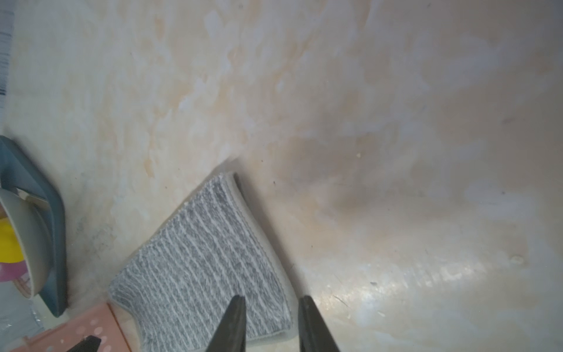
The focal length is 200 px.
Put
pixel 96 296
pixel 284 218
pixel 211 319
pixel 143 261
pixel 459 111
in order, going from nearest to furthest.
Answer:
pixel 459 111
pixel 284 218
pixel 211 319
pixel 143 261
pixel 96 296

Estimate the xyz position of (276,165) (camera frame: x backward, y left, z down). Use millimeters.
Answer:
(-134, 1, -12)

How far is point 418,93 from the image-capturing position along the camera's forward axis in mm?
93

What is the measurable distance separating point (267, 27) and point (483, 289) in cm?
17.5

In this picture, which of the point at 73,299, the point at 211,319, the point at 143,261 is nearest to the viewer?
the point at 211,319

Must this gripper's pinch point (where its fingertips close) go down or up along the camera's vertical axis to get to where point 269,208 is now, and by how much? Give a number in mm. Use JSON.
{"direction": "up", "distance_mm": 35}

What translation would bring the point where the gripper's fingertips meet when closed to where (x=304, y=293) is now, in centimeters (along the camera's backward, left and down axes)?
(-5.0, -1.8, 2.4)

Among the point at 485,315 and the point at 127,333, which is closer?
the point at 485,315

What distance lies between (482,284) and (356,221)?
0.06 meters

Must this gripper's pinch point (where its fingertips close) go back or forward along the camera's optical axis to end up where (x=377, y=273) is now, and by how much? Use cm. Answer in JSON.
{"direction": "forward", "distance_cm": 2.3}

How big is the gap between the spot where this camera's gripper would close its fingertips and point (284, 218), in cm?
5.3

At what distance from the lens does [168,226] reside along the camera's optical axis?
19.4 cm

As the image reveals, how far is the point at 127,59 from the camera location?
0.18 meters

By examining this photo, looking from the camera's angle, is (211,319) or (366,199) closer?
(366,199)

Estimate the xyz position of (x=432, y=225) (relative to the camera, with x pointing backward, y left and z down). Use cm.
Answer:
(-10.1, -7.9, 1.9)

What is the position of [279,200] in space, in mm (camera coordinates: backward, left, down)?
(-138, -1, 11)

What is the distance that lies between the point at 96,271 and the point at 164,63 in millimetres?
343

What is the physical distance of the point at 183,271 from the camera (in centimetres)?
19.8

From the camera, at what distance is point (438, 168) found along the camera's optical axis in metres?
0.10

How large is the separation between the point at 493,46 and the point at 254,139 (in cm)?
12.1

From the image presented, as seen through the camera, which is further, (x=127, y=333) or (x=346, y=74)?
(x=127, y=333)

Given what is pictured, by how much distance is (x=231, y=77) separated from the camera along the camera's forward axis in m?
0.14

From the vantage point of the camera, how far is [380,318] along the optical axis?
0.12 metres

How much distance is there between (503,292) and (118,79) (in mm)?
318

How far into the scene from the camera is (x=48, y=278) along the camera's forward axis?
36.3cm

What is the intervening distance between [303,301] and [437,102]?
10.4cm

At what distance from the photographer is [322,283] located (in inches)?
5.39
